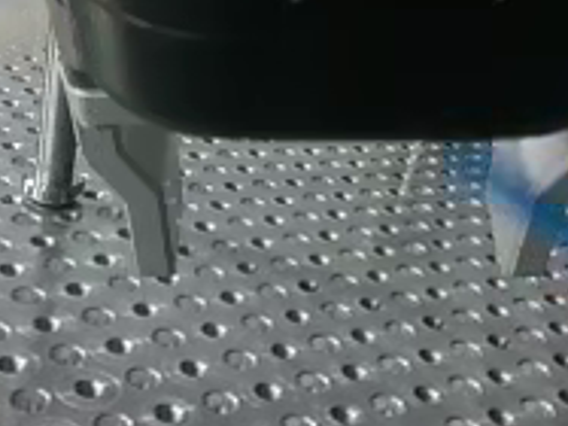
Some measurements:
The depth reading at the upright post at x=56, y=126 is 29.1 centimeters.
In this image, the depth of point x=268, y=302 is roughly 27.3 centimeters.
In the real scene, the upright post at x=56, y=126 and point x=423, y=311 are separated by 12.9 centimeters, point to point.
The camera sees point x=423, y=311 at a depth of 28.8 centimeters.
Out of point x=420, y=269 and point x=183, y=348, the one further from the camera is point x=420, y=269.
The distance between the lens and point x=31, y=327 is 23.7 centimeters.
